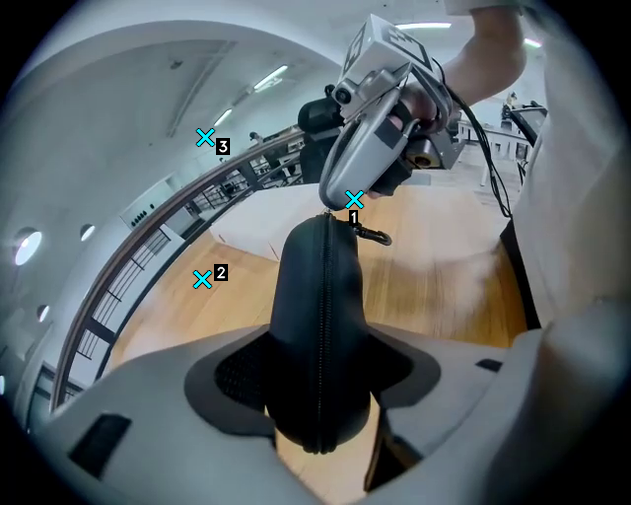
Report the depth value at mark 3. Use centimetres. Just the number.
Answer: 325.8
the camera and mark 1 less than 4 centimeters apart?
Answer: no
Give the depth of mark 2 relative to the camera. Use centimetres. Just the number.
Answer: 33.7
